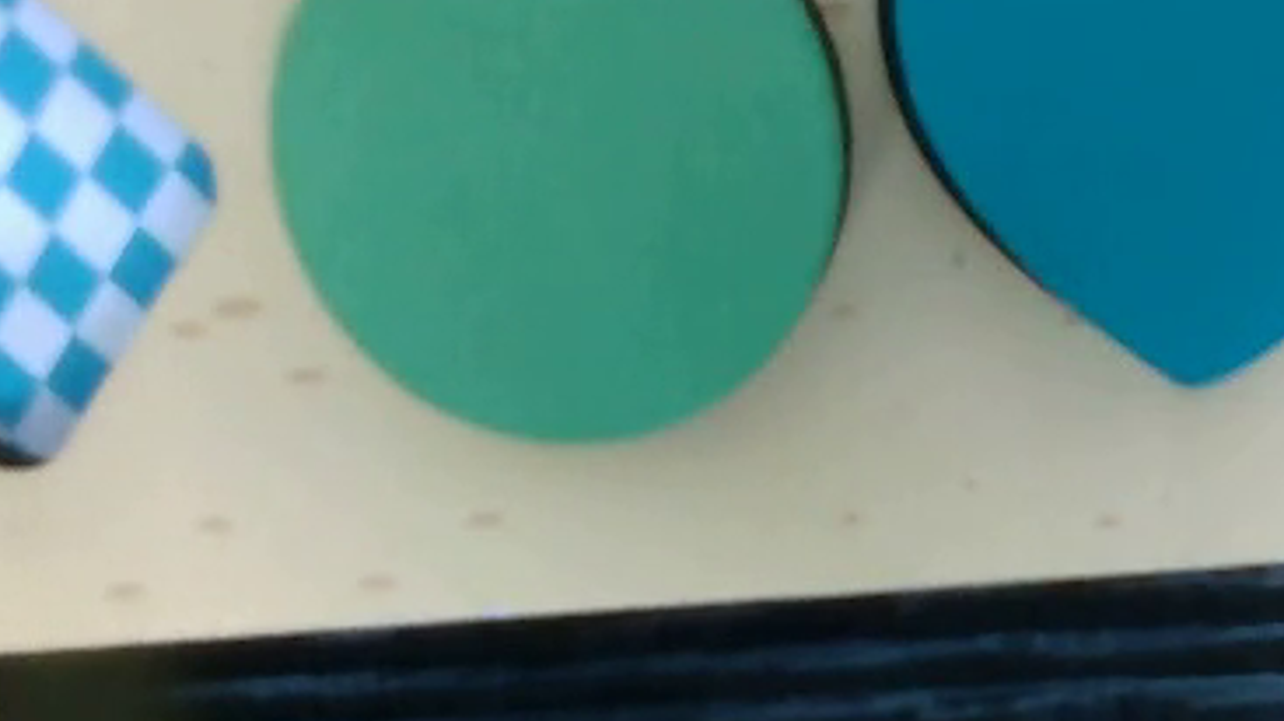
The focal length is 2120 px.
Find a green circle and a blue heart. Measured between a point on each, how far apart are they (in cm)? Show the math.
Green circle: pixel (561, 103), depth: about 12.3 cm
Blue heart: pixel (1198, 68), depth: about 12.1 cm
Difference across the image: about 3.6 cm
Depth difference = 12.3 - 12.1 = 0.2 cm
Distance = sqrt(difference across the image^2 + depth difference^2) = sqrt(3.6^2 + 0.2^2) = 3.6 cm
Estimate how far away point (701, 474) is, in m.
0.137
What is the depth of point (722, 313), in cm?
12.7
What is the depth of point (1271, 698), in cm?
14.7
